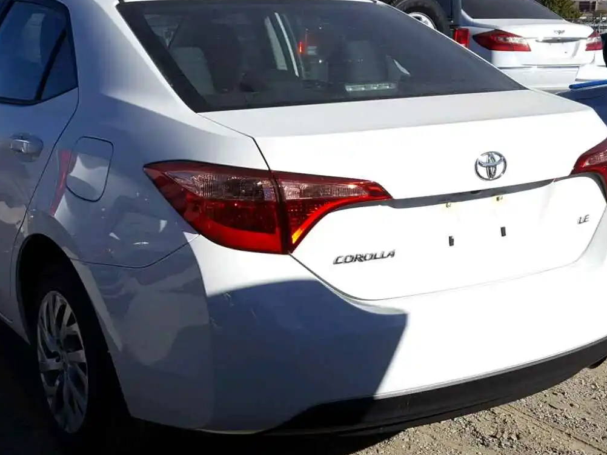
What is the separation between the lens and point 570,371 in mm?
2996

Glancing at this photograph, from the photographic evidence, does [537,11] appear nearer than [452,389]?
No

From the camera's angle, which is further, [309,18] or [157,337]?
[309,18]

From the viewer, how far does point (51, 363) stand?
3294 mm

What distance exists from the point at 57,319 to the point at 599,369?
2303 mm

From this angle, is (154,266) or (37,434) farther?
(37,434)

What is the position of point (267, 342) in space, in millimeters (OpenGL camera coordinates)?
(-94, -300, -2512)

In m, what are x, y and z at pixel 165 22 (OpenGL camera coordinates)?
(-0.47, 0.70, -3.28)

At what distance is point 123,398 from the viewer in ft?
9.58

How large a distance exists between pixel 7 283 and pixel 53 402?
0.48 metres

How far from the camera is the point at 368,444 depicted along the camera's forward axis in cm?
347

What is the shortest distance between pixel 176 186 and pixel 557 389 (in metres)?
2.09

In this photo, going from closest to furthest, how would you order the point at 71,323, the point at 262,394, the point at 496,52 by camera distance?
the point at 262,394 < the point at 71,323 < the point at 496,52

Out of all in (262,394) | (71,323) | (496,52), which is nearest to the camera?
(262,394)

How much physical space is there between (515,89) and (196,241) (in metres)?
1.44

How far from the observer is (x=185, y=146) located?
261cm

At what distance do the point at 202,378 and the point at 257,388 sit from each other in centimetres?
15

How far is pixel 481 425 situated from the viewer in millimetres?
3617

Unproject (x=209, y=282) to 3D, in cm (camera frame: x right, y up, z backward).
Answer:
(-24, -14, -250)

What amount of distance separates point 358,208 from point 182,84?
2.40 ft

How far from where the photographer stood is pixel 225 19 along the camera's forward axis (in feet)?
11.2

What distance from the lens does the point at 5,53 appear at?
3.78 meters

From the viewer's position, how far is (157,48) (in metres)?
3.09
